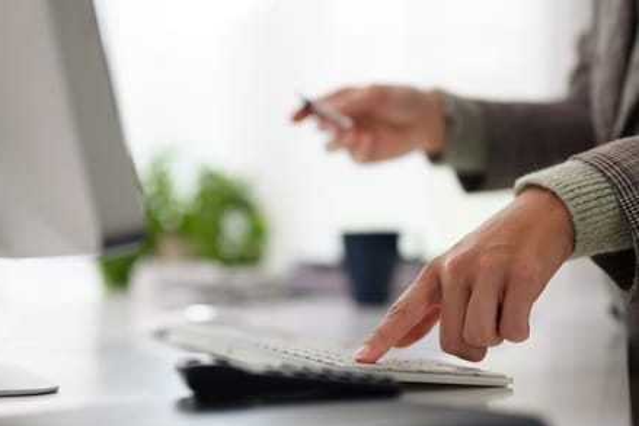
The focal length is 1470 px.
### Compared to the white keyboard @ [316, 358], how much farther from the lens is the pen held in hand @ [326, 114], in m?
0.45 meters

### Note to self: check how much farther the dark blue mug @ [370, 265] is from the camera than point [620, 169]. In m, please.
0.66 meters

### Find the depth of point [155, 182]. In m, please.
2.52 meters

### Range to the green potted plant, in m?
2.46 meters

### If you measured straight from the pen held in hand @ [326, 114] to the green potted plant @ [194, 221] with a ruler, what would you get, in m?
0.98 meters

### Can you tell how far point [262, 63] is from the camera, in m?
2.74 meters

### Checking: how far is point [341, 64] from my camera right now, in m?
2.55 meters

### How far are the white keyboard @ [316, 358] and the dark blue mug @ [370, 265] from each other, in m?
0.67 meters

